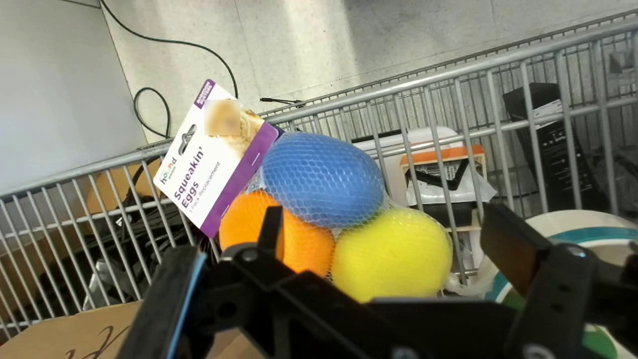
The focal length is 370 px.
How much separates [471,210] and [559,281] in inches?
21.39

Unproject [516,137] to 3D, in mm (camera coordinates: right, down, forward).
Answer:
(422, -90, 782)

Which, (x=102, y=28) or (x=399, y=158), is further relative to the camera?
(x=102, y=28)

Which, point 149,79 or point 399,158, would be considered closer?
point 399,158

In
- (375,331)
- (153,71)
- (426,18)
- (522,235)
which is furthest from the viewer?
(153,71)

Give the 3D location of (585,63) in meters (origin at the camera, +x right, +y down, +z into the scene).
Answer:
(0.525, -0.229, 0.720)

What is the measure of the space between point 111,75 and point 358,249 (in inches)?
41.81

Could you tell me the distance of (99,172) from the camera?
0.326 meters

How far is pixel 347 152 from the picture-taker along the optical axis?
0.229 meters

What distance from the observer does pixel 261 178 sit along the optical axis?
244 mm

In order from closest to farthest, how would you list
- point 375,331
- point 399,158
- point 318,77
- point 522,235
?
point 375,331 → point 522,235 → point 399,158 → point 318,77

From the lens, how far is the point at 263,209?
0.241m

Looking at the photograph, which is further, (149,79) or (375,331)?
(149,79)

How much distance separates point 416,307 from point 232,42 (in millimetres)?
1023

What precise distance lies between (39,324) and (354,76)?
79.0 centimetres

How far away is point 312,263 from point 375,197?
0.201 feet

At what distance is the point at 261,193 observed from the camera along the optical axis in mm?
242

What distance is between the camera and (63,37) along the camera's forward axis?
91.1 centimetres

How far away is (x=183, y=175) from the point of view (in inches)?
11.34

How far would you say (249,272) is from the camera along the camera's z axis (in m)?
0.106

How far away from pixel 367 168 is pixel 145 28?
105.3cm

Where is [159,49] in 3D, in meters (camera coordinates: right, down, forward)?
(-0.455, -0.372, 1.046)

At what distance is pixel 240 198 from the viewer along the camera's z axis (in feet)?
0.834
